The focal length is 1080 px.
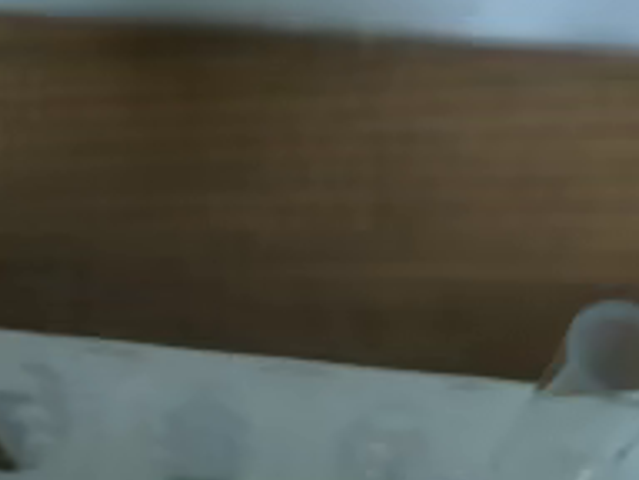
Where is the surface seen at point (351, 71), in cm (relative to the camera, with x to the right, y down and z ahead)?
(0.9, -5.0, 32.2)

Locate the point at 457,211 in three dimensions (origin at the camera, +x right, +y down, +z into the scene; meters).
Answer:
(0.038, -0.008, 0.304)

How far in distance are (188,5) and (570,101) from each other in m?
0.118

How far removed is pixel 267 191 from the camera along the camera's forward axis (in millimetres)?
301

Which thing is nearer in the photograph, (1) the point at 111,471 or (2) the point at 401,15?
(1) the point at 111,471

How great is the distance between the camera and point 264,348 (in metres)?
0.281

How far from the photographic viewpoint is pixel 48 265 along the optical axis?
286 mm

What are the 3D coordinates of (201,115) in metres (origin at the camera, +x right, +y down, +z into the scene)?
(-0.035, -0.036, 0.311)

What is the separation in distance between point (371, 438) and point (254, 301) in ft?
0.365

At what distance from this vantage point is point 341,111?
12.42 inches

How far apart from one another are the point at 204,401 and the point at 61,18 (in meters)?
0.182

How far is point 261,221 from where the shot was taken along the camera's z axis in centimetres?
29.7

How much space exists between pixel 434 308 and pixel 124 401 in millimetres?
130

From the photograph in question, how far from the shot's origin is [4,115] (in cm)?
30.6

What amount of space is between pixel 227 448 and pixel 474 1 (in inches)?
7.29

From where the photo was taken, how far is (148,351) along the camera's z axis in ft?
0.592

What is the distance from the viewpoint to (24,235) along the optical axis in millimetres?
290

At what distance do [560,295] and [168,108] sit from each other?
122 millimetres

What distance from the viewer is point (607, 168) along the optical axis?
31.6 centimetres
